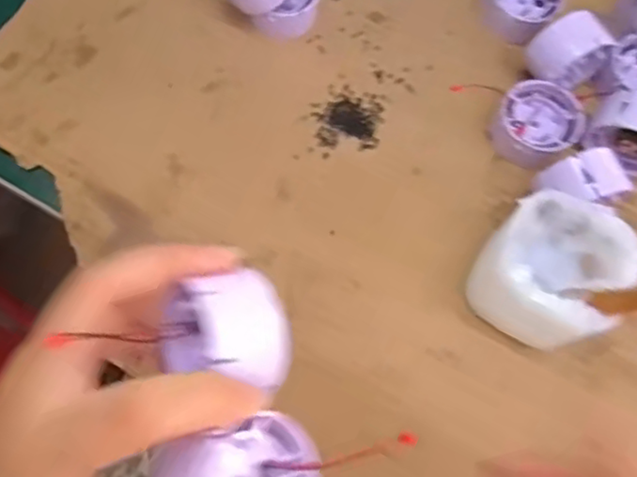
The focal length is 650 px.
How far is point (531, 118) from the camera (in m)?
0.381
